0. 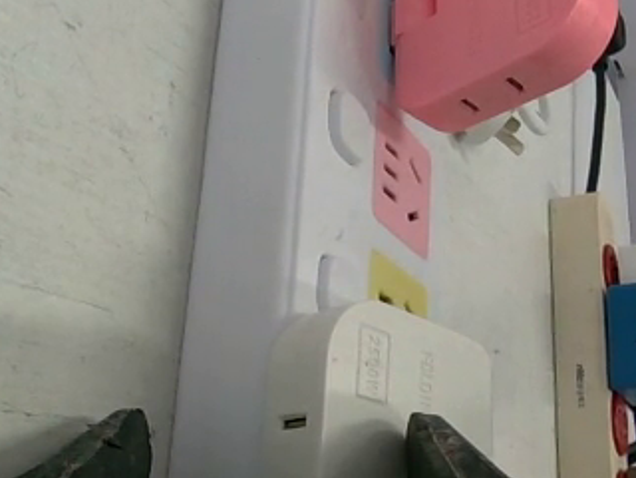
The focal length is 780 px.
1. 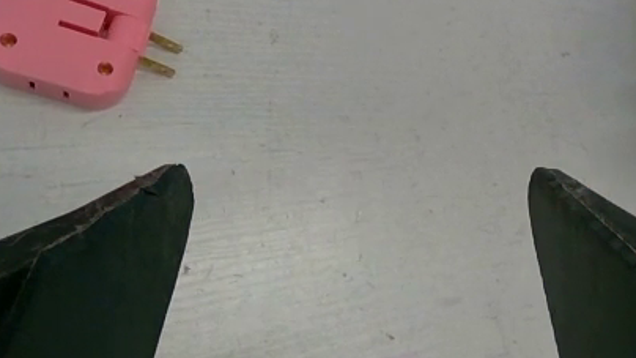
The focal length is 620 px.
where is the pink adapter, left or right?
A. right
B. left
B
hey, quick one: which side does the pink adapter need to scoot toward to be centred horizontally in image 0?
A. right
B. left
B
